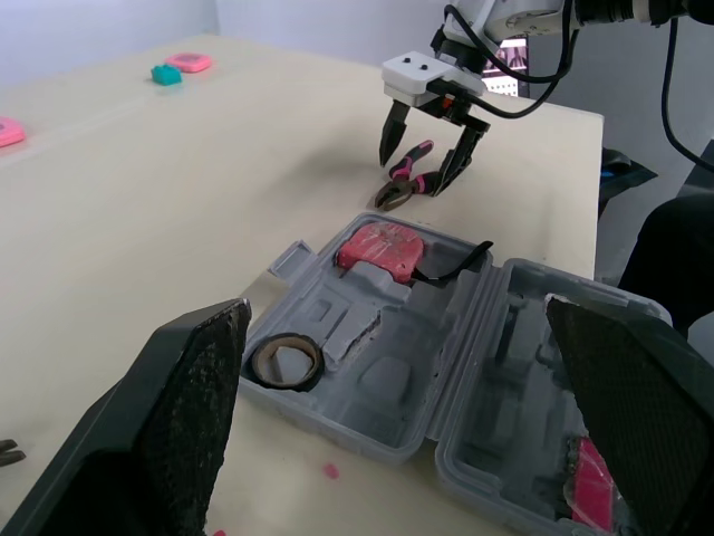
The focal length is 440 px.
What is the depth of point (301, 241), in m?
0.344
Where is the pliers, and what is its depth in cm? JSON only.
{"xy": [403, 187], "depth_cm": 43.5}
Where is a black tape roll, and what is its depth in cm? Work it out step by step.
Pixel: (296, 341)
Edges: (251, 358), (324, 364)
Apparent span = sqrt((324 - 251)^2 + (364 - 358)^2) = 73 px
Physical span ≈ 4.5 cm
Distance from the camera = focal length * physical span / apparent span = 440 * 4.5 / 73 = 27.1 cm
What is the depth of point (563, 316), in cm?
9.5
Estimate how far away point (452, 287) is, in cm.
33.0
